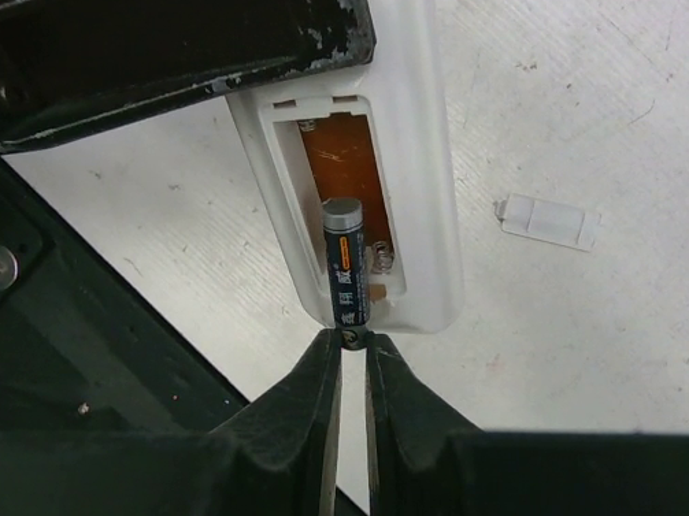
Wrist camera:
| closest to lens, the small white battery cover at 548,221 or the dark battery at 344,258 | The dark battery |
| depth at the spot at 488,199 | 12.6 inches |
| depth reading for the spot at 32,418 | 14.2 inches |
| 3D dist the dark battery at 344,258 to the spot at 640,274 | 9.9 inches |
